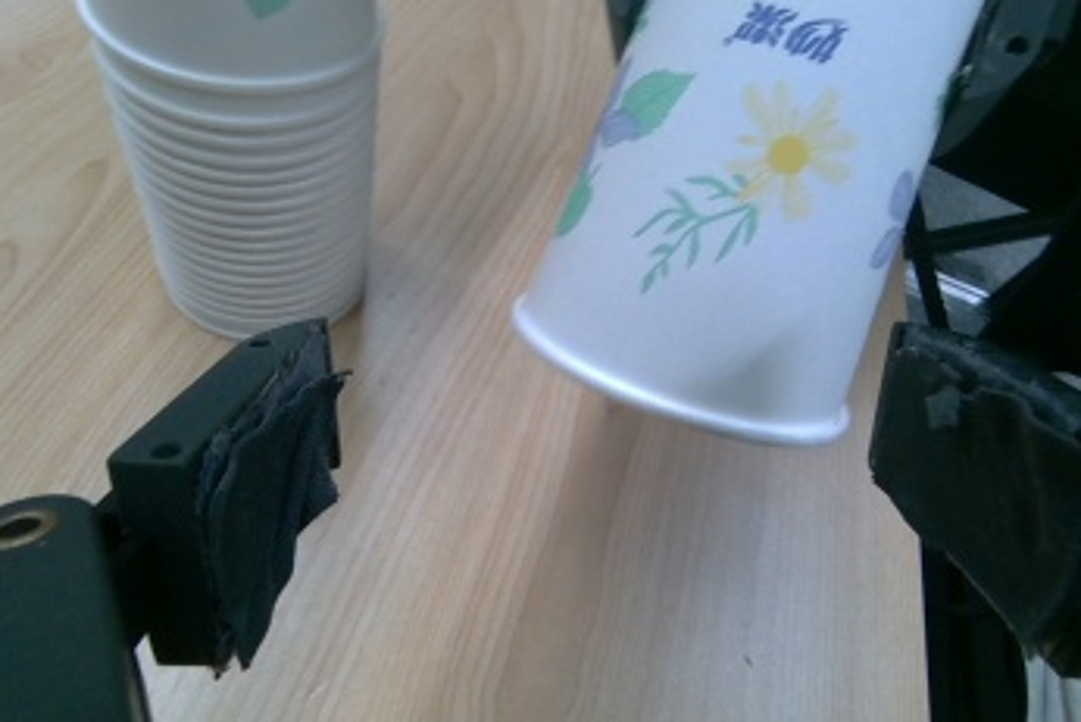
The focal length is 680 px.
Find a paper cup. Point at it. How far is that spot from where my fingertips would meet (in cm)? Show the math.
Where the fingertips would meet: pixel (595, 392), depth ≈ 11.4 cm
Paper cup: pixel (701, 301), depth ≈ 10.5 cm
Forward = object depth − fingertip depth = 10.5 − 11.4 = -0.9 cm
Right of the fingertips ≈ 1.6 cm
Down from the fingertips ≈ -1.5 cm
Distance = √(forward² + right² + down²) = √((-0.9)² + 1.6² + (-1.5)²) = 2.4 cm
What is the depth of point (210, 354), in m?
0.232
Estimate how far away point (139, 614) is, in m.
0.064
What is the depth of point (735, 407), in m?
0.106
